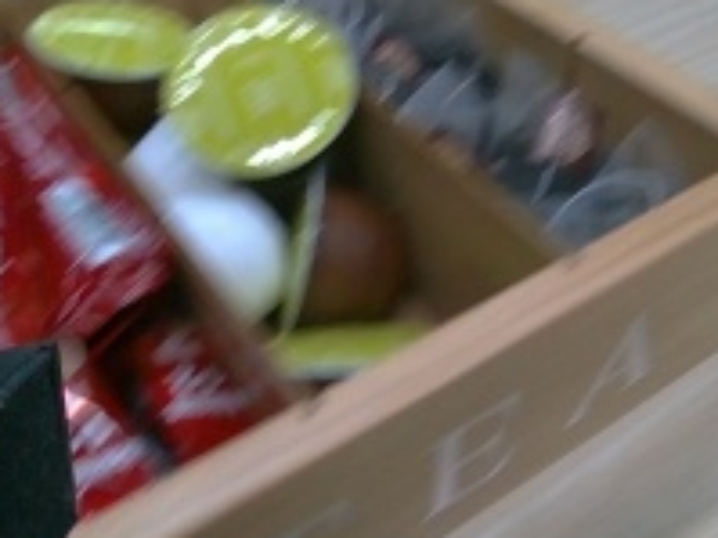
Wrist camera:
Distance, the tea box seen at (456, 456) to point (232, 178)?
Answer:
Approximately 0.106 meters.
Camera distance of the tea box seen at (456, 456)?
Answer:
Approximately 0.181 meters.
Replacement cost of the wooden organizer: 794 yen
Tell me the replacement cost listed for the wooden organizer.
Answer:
The listed replacement cost is 794 yen.
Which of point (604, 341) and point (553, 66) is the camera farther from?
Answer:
Point (553, 66).
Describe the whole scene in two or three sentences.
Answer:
A wooden box with divided compartments sits at an angle on a pale surface, with light letters on its front. One compartment holds shiny red packets, the middle one holds yellow-green discs along with rounded white and brown objects, and another holds items in clear wrapping. The picture is blurry, and part of a dark object shows at the lower left.
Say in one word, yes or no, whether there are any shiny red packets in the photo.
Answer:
Yes
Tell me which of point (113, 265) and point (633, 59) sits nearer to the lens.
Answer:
Point (113, 265).
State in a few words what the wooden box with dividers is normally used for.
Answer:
Storing and sorting small items
